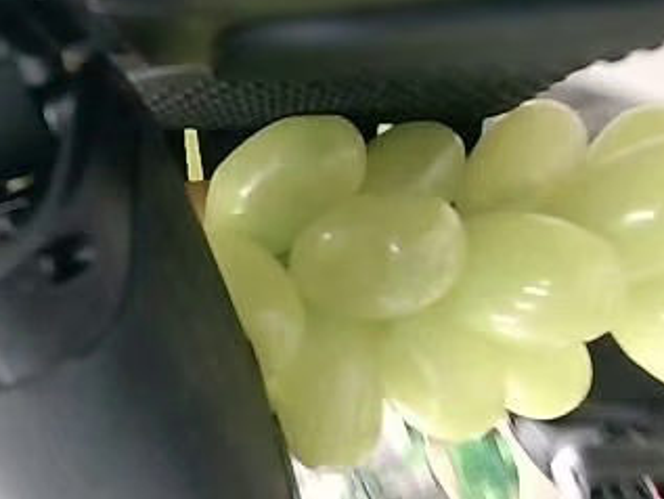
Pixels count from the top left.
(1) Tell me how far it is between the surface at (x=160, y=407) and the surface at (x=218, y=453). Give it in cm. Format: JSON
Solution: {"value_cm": 1.4}
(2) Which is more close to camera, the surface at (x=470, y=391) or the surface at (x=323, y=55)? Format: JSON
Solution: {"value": "surface at (x=323, y=55)"}
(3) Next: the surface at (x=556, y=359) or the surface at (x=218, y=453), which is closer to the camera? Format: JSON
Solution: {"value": "surface at (x=218, y=453)"}
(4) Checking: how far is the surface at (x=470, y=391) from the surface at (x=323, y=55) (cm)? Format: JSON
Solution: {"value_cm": 6.9}
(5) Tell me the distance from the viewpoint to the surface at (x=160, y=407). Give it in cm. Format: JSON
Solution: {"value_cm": 6.6}
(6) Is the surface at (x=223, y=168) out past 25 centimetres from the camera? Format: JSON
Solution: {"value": false}
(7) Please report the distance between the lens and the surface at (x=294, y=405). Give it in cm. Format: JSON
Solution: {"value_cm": 10.0}
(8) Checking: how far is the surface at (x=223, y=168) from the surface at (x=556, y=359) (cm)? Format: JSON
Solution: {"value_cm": 7.3}
